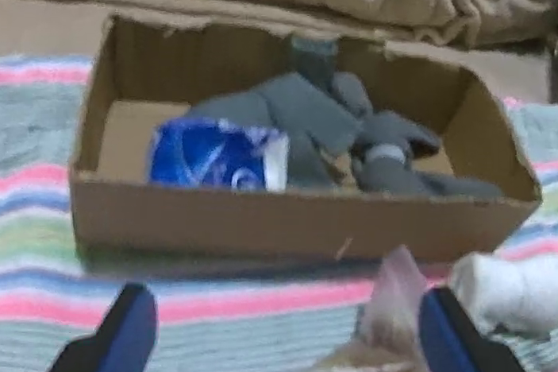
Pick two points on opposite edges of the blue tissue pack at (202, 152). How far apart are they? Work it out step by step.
Actual span ≈ 7.2 cm
Endpoints: (151, 150), (287, 156)
Span in pixels = √((287 − 151)² + (156 − 150)²) = 136 px
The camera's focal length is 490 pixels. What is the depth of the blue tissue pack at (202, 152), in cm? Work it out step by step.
Distance from the camera = focal length × actual span ÷ span in pixels = 490 × 7.2 ÷ 136 = 25.9 cm
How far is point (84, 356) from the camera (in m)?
0.082
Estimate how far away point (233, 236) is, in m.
0.240
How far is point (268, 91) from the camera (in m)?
0.290
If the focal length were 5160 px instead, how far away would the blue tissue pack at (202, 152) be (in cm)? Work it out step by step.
Distance from the camera = focal length × actual span ÷ span in pixels = 5160 × 7.2 ÷ 136 = 273.2 cm
